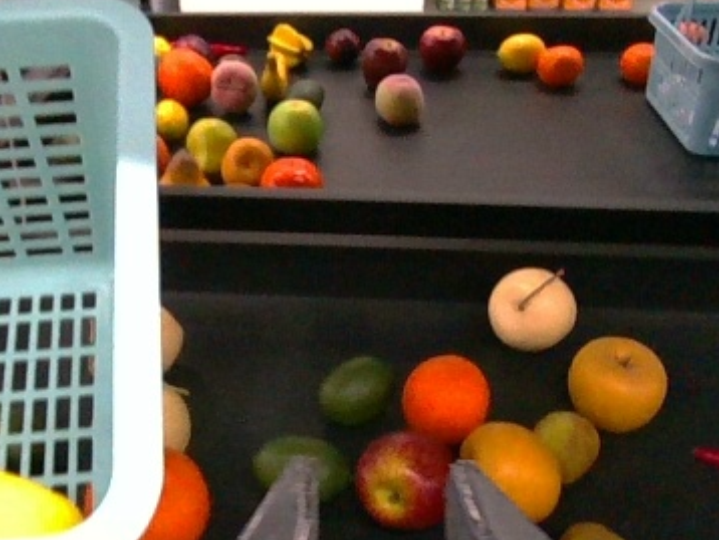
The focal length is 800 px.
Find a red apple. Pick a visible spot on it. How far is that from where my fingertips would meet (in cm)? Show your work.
Where the fingertips would meet: at (372, 488), depth ≈ 10.0 cm
Red apple: at (400, 474), depth ≈ 62.0 cm
Ahead = object depth - fingertip depth = 62.0 - 10.0 = 52.0 cm
Right of the fingertips ≈ 6.2 cm
Down from the fingertips ≈ 10.6 cm
Straight-line distance = sqrt(ahead^2 + right^2 + down^2) = sqrt(52.0^2 + 6.2^2 + 10.6^2) = 53.4 cm
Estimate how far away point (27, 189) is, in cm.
47.3
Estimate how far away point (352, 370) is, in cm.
74.3
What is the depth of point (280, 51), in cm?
153.9
